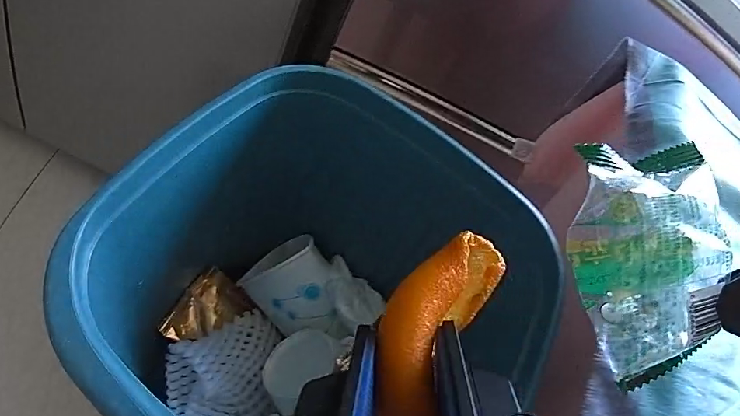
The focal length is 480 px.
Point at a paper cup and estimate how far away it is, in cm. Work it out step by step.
Position in the image: (287, 284)
Edges: (268, 253), (333, 326)
Apparent span = √((333 - 268)² + (326 - 253)²) = 98 px
Real span ≈ 7.0 cm
Depth = focal length · real span / apparent span = 480 · 7.0 / 98 = 34.3 cm
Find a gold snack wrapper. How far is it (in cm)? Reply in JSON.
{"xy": [210, 302], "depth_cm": 31.7}
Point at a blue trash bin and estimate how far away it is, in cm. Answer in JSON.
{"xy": [301, 150], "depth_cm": 27.4}
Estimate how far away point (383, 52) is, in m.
0.656
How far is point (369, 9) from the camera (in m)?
0.608
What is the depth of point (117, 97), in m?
0.666
